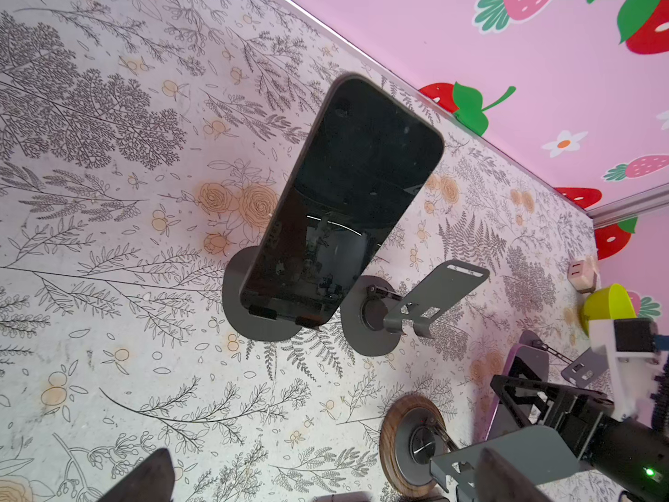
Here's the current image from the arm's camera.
Query: If the only one of the wooden disc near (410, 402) and the phone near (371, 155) left unmoved is the one nearest the lens, is the wooden disc left unmoved?
Result: no
Query: Would `dist(the phone) > dist(the wooden disc)` evaluate to true, with dist measured from the camera?
Result: no
